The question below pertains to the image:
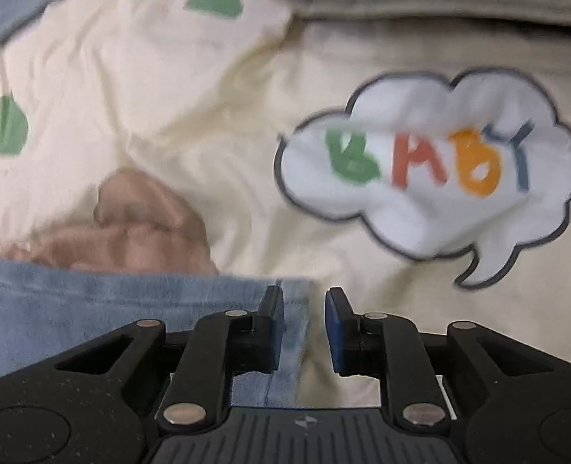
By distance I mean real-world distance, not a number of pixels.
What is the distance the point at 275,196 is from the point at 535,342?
0.500ft

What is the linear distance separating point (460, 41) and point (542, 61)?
0.177ft

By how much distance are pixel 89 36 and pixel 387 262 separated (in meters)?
0.286

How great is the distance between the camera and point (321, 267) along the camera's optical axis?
0.203 meters

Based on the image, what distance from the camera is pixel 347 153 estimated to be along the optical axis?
205mm

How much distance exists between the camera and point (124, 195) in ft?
0.703

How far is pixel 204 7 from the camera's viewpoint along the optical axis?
0.849 ft

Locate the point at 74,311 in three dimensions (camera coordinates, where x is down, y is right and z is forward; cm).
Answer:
(4.6, -12.0, 20.7)

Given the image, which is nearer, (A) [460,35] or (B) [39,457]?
(B) [39,457]

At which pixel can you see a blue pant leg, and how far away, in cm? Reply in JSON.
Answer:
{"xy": [39, 322], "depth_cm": 20.9}

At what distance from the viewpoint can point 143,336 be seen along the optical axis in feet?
0.275

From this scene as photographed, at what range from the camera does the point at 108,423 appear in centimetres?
5.4

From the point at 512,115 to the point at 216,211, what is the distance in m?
0.172

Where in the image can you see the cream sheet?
(422,322)

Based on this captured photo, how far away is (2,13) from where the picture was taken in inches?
12.50

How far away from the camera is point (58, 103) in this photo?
26.8cm

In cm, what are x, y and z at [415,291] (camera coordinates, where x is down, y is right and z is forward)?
(3.0, 6.3, 18.9)

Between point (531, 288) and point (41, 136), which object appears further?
point (41, 136)

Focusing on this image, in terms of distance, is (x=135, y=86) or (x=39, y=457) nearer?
(x=39, y=457)
